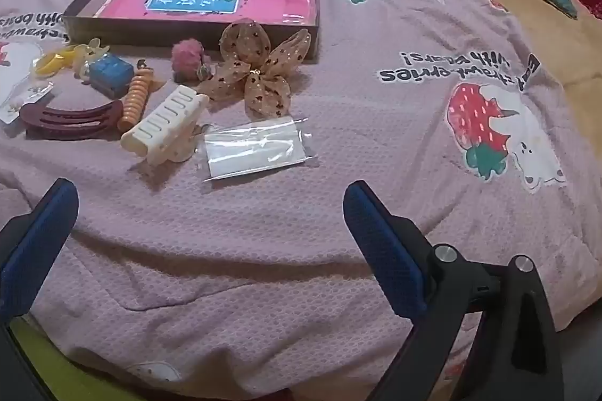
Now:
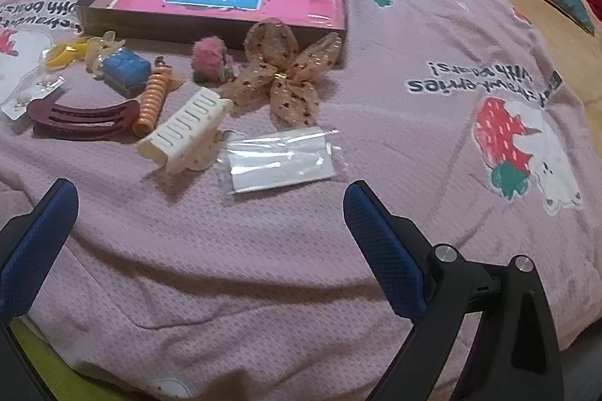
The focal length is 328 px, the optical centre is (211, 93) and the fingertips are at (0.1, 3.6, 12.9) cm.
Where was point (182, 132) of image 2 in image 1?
[161, 125]
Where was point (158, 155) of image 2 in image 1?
[140, 148]
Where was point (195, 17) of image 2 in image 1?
[175, 22]
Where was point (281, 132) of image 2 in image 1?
[254, 122]
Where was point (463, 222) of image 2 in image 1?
[437, 201]
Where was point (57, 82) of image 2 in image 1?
[47, 88]
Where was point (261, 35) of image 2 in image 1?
[234, 35]
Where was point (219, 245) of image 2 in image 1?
[198, 229]
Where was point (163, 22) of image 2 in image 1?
[145, 27]
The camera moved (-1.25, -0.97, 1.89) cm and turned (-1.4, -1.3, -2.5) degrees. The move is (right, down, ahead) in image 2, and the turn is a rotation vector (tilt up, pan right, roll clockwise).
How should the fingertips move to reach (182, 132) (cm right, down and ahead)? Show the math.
Match in image 1: (161, 125)
Lens distortion: small
With the camera's turn undone = (161, 125) rotated by (1.4, 1.3, 2.5) degrees = (168, 115)
Parallax in y = 115 - 132 = -17 px
Pixels from centre = 115 - 93 = 22 px
Depth = (focal length * move down - pixels from centre * move ahead) / parallax = (328 * (-0.97) - 22 * 1.89) / (-17) = (-318.16 - 41.58) / (-17) = -359.74 / (-17) = 21.2 cm
Right of the camera = (x - centre x) * depth / focal length = (182 - 211) * 21.2 / 328 = -1.9 cm
Down from the camera = (y - centre y) * depth / focal length = (132 - 93) * 21.2 / 328 = 2.5 cm
Offset = (right, down, depth) - fingertips = (-1.9, 2.5, 21.2) - (0.1, 3.6, 12.9) = (-2.0, -1.1, 8.3) cm
If I closed now, would that point be between the fingertips? no
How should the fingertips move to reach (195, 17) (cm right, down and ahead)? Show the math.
Match in image 1: (175, 22)
Lens distortion: small
With the camera's turn undone = (175, 22) rotated by (1.4, 1.3, 2.5) degrees = (186, 12)
Parallax in x = 186 - 195 = -9 px, too small to triangulate
Depth: about 31.4 cm
Right of the camera = (x - centre x) * depth / focal length = (195 - 211) * 31.4 / 328 = -1.5 cm
Down from the camera = (y - centre y) * depth / focal length = (17 - 93) * 31.4 / 328 = -7.3 cm
Offset = (right, down, depth) - fingertips = (-1.5, -7.3, 31.4) - (0.1, 3.6, 12.9) = (-1.6, -10.9, 18.5) cm
If I closed now, would that point be between the fingertips? no
